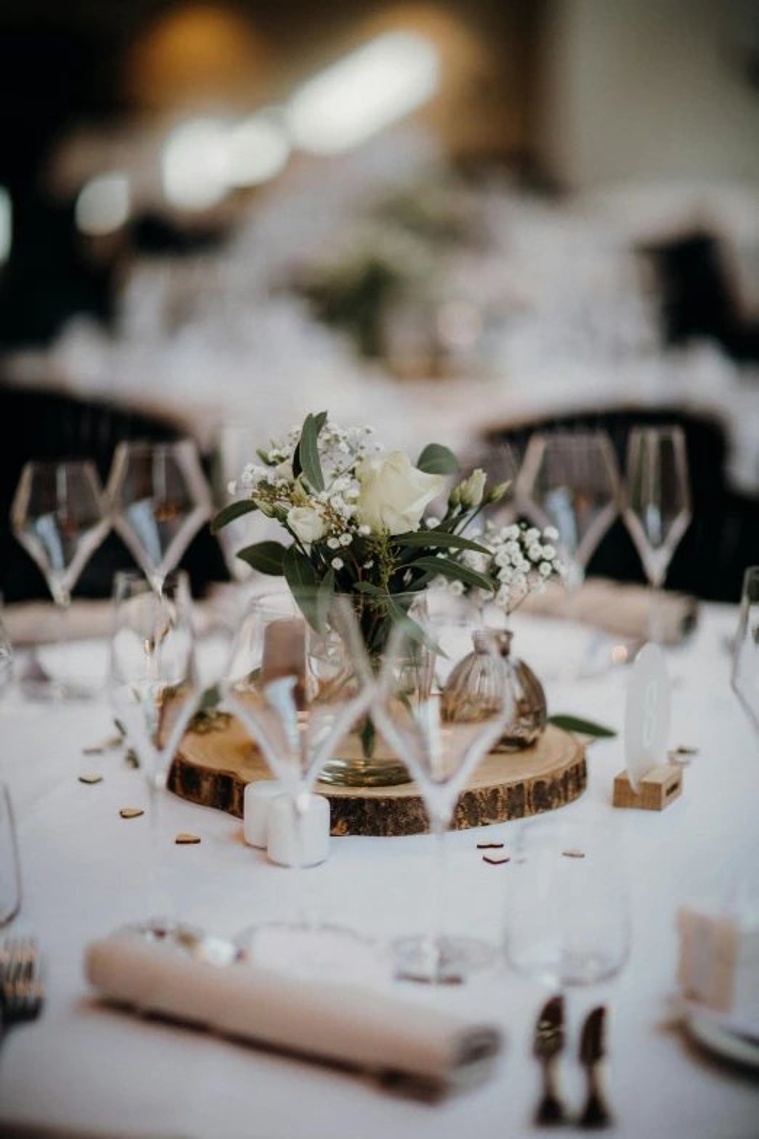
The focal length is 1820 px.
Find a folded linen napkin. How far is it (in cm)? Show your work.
Pixel: (298, 1017)
Endpoints: (86, 962), (490, 1064)
Span in the image = sqrt((490 - 86)^2 + (1064 - 962)^2) = 417 px
Real span: about 22.4 cm
Depth = focal length * real span / span in the image = 1820 * 22.4 / 417 = 97.8 cm
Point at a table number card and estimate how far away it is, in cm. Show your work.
Pixel: (647, 738)
Endpoints: (646, 809), (650, 645)
Span in the image = sqrt((650 - 646)^2 + (809 - 645)^2) = 164 px
Real span: about 12.3 cm
Depth = focal length * real span / span in the image = 1820 * 12.3 / 164 = 136.5 cm
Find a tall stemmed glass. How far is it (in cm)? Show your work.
Pixel: (439, 773)
Endpoints: (416, 624), (442, 982)
Span in the image = sqrt((442 - 416)^2 + (982 - 624)^2) = 359 px
Real span: about 21.5 cm
Depth = focal length * real span / span in the image = 1820 * 21.5 / 359 = 109.0 cm
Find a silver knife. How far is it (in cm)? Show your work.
Pixel: (548, 1062)
Endpoints: (548, 1126), (551, 997)
Span in the image = sqrt((551 - 548)^2 + (1126 - 997)^2) = 129 px
Real span: about 7.1 cm
Depth = focal length * real span / span in the image = 1820 * 7.1 / 129 = 100.2 cm
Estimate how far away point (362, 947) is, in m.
1.105
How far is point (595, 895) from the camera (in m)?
1.063
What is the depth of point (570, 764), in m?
1.372
